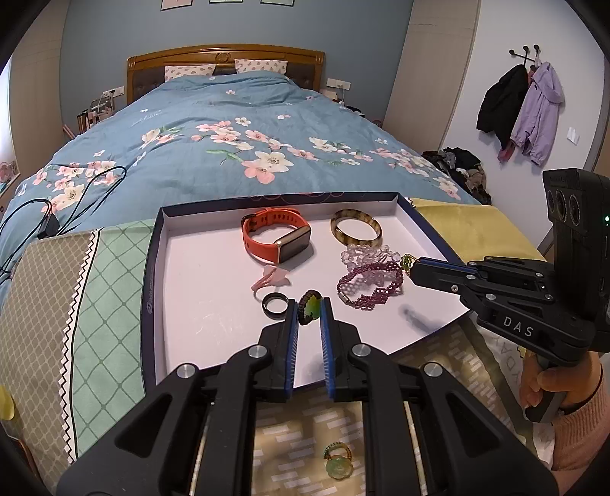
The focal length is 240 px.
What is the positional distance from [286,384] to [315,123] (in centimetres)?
106.1

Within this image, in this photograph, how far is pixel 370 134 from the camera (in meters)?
0.969

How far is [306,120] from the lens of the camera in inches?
37.77

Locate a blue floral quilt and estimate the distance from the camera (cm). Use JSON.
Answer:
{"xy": [229, 126], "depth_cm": 64.5}

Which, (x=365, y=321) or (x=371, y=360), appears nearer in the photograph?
(x=371, y=360)

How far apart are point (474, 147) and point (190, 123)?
1849mm

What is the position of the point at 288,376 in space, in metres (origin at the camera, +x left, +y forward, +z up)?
(0.006, 0.071, -0.044)

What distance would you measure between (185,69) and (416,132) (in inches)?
84.10

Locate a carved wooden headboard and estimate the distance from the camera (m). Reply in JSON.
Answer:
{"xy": [225, 57], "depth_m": 1.396}

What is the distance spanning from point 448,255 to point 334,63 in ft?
7.653

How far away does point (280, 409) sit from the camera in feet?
0.408

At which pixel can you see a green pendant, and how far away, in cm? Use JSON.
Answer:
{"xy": [310, 308], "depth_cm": 12.5}

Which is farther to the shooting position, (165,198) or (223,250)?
(165,198)

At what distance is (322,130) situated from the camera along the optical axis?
90.0 centimetres

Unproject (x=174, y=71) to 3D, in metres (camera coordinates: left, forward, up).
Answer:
(1.067, 1.246, 1.392)

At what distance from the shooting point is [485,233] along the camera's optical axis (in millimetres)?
341

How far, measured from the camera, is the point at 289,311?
10.8cm

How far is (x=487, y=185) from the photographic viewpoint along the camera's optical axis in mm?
1301

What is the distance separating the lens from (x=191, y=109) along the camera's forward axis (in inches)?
28.50

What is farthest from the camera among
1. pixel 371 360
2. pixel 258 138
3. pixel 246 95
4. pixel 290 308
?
pixel 246 95
